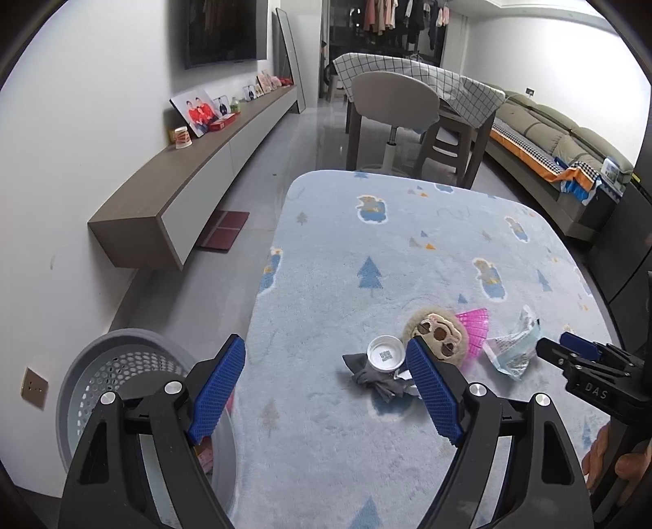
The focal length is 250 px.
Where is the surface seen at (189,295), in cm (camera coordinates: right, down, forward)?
(-49.7, 8.3, 80.8)

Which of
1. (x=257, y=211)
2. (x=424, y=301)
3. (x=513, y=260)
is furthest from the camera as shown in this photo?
(x=257, y=211)

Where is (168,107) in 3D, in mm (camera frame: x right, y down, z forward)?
(-697, -725, 755)

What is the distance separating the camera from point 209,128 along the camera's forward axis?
0.930 metres

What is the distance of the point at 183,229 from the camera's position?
642 mm

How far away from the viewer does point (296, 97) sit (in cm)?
230.7

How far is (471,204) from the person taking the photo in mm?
488

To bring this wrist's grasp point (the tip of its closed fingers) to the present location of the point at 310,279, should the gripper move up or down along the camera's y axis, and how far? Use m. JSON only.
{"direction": "up", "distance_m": 0.026}

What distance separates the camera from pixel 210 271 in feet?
2.901

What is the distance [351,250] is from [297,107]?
2.926 m

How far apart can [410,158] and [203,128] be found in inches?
62.63

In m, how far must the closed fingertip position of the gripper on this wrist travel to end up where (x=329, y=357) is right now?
0.135

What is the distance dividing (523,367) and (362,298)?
0.229 m

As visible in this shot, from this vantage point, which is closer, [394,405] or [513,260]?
[394,405]

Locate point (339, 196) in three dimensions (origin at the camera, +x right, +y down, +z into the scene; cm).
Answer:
(2.5, -14.2, 45.5)

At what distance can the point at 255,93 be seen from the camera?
5.048 feet

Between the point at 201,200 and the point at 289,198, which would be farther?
the point at 201,200

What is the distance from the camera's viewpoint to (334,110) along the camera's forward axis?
284.7 cm

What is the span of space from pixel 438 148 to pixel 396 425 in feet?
6.217

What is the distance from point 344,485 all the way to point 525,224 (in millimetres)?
639

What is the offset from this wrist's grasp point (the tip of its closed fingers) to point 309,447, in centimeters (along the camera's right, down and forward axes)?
(-1.5, 12.6, 5.9)

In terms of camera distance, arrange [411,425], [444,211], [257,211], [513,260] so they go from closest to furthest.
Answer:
1. [411,425]
2. [513,260]
3. [444,211]
4. [257,211]

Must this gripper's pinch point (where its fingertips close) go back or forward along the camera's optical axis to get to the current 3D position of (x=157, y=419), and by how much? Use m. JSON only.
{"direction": "back", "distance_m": 0.078}

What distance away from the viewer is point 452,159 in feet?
4.319

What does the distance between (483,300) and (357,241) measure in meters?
0.210

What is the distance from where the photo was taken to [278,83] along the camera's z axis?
196.1 centimetres

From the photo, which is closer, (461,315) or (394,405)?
(394,405)
